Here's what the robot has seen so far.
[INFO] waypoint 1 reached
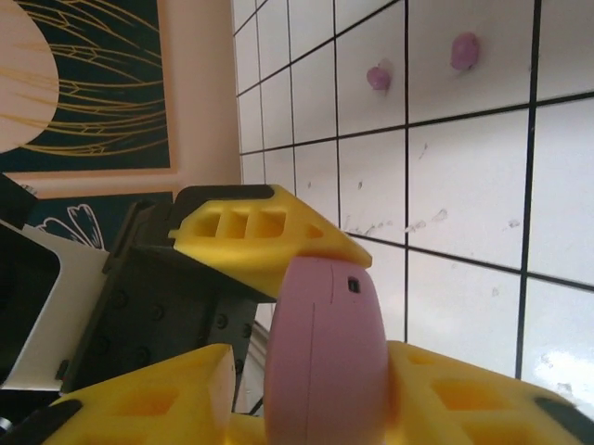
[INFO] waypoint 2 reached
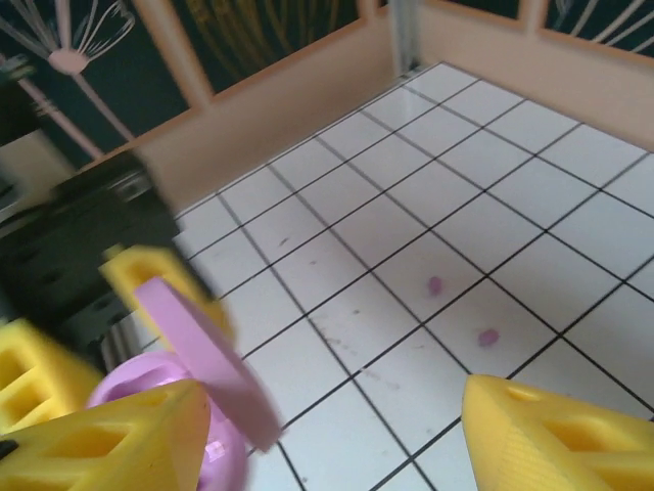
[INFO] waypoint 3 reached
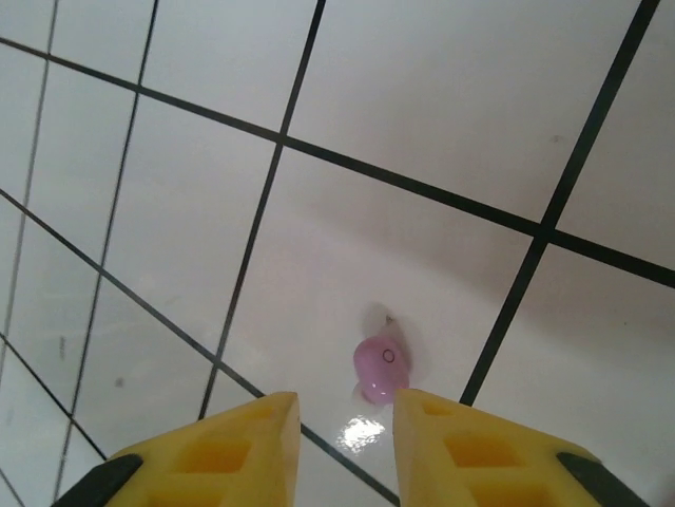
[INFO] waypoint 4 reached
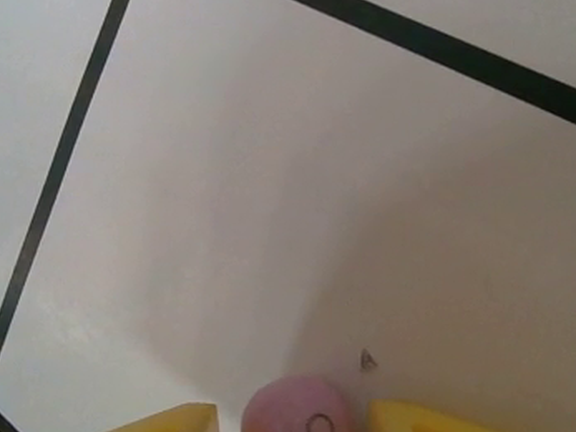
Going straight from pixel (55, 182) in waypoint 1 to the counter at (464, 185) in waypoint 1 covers 62 cm.
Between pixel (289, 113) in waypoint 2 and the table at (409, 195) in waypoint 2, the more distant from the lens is pixel (289, 113) in waypoint 2.
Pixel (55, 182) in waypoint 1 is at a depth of 60 cm.
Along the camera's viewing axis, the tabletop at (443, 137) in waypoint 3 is 13 cm out.
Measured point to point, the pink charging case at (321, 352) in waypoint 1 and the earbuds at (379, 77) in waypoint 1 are 28 cm apart.
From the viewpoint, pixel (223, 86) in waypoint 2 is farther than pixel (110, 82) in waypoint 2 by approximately 9 cm.
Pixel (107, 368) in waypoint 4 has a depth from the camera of 12 cm.
